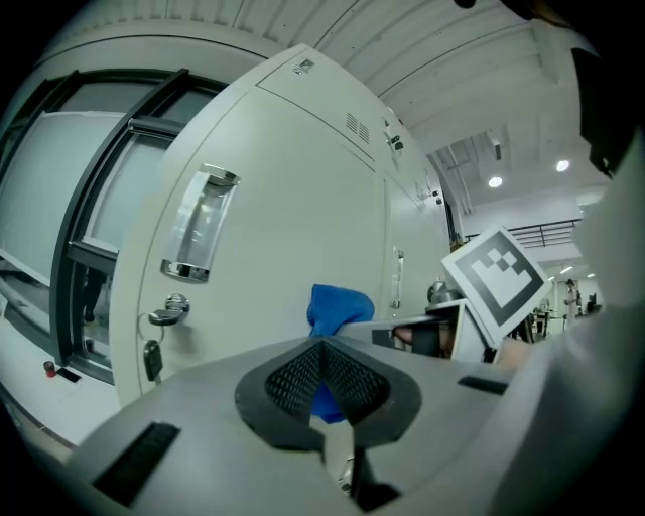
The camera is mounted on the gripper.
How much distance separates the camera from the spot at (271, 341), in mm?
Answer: Estimated at 137mm.
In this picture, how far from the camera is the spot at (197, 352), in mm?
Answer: Somewhere near 97mm.
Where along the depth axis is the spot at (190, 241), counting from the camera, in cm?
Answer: 10.5cm from the camera.
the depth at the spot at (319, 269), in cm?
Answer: 17.6cm, roughly.
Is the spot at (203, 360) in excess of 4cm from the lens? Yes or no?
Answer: yes
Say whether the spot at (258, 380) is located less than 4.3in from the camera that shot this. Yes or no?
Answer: yes
